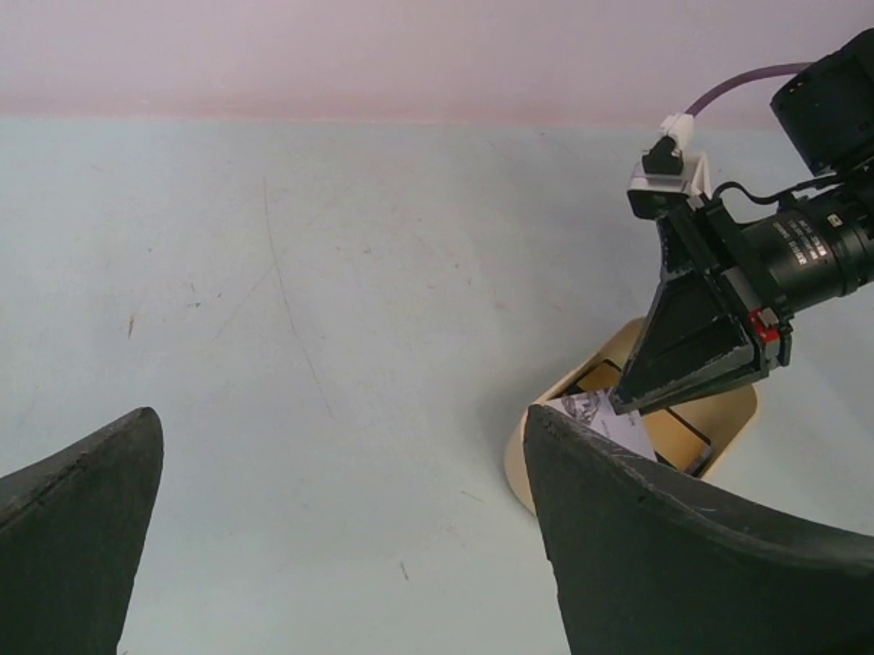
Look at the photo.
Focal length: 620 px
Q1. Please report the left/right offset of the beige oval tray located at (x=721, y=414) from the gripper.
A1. 10.3 inches right.

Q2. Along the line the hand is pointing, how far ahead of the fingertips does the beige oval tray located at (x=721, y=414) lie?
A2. 6.1 inches.

